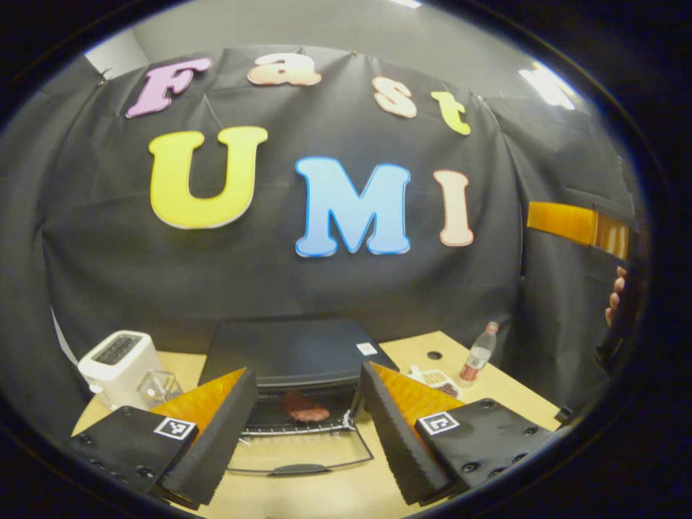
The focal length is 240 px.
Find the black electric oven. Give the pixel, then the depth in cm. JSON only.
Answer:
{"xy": [293, 349], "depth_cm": 40.6}

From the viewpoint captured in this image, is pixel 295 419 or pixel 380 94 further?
pixel 380 94

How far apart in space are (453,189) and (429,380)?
2.310 feet

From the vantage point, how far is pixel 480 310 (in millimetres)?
938

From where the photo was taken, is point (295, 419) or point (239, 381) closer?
point (239, 381)

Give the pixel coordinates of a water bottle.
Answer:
(477, 355)

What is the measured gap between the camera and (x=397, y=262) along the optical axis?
0.71 meters

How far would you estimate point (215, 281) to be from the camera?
1.777ft

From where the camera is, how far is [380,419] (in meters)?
0.09

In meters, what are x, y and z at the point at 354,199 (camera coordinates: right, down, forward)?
(0.028, -0.195, 0.643)

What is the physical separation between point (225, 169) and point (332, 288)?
0.49 meters

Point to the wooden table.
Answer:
[344,494]

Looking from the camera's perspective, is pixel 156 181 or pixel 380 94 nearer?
pixel 156 181

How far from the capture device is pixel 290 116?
553mm

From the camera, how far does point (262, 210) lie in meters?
0.56

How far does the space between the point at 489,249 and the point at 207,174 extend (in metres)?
1.08

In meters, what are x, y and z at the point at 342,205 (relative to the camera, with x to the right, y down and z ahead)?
(-0.008, -0.171, 0.633)

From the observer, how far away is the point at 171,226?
1.552ft

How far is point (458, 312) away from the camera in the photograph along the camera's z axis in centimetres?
87.4

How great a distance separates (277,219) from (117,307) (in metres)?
0.62

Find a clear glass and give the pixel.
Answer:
[156, 386]

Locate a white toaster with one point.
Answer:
(117,362)
